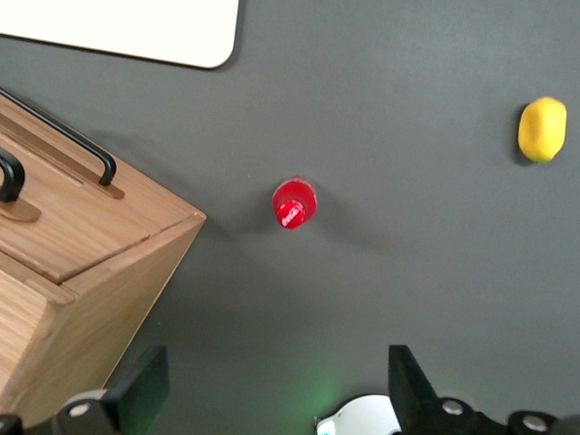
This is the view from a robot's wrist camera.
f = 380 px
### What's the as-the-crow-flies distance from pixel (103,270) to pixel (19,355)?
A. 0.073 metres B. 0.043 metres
A. 0.073 metres

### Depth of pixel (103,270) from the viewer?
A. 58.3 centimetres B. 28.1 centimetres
B. 28.1 centimetres

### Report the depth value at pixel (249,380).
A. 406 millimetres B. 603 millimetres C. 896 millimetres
B. 603 millimetres

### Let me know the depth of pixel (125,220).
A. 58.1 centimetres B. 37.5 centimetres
B. 37.5 centimetres

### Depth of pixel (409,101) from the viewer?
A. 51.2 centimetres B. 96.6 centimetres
A. 51.2 centimetres

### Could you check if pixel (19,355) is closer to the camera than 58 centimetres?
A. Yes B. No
A. Yes

